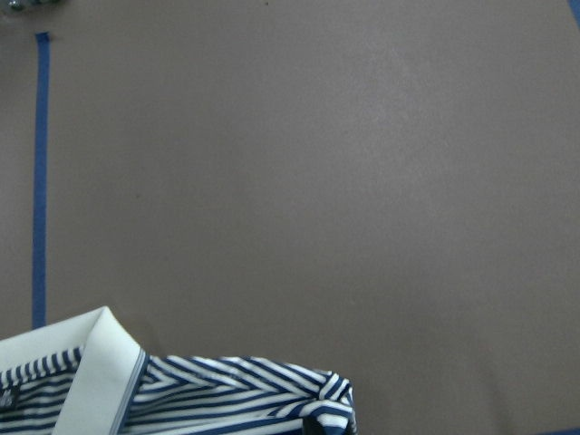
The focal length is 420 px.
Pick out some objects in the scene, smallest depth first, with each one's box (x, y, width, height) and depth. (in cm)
striped shirt: [0, 307, 356, 128]; 25.4 cm
blue tape strip: [32, 33, 18, 296]; 29.6 cm

